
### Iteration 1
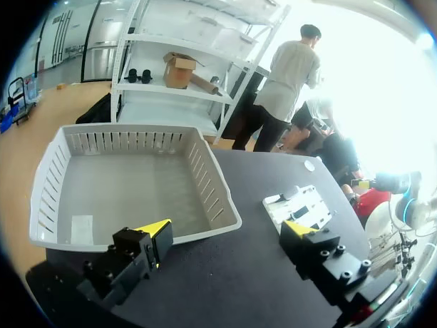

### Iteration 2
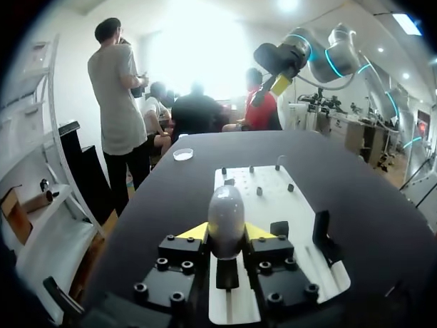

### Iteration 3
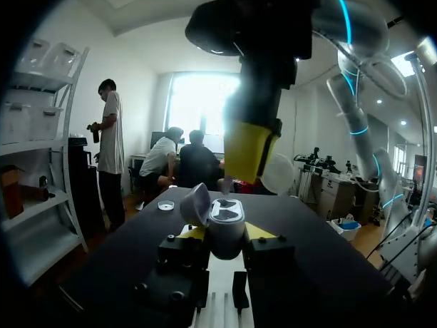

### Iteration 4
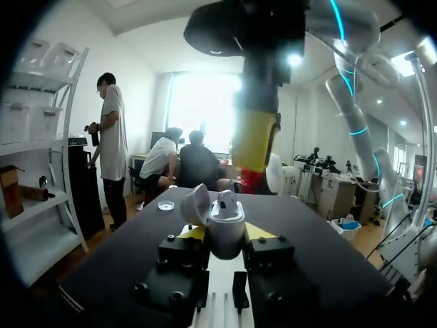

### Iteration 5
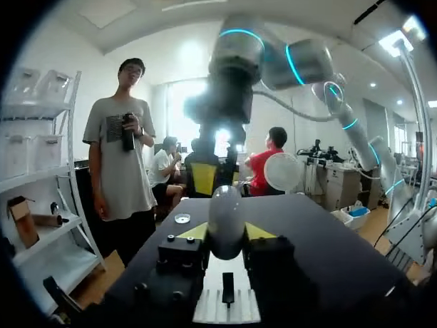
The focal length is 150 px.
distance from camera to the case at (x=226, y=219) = 9 cm.
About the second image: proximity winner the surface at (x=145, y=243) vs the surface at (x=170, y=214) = The surface at (x=145, y=243).
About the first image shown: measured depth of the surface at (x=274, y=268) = 23 cm.
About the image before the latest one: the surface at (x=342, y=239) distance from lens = 30 cm.
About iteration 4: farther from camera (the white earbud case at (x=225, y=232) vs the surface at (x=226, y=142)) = The surface at (x=226, y=142).
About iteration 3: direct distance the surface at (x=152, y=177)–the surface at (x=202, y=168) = 60 cm.
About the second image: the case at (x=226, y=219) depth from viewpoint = 8 cm.
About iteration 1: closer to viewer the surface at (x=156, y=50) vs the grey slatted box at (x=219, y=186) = The grey slatted box at (x=219, y=186).
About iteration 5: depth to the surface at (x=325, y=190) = 175 cm.
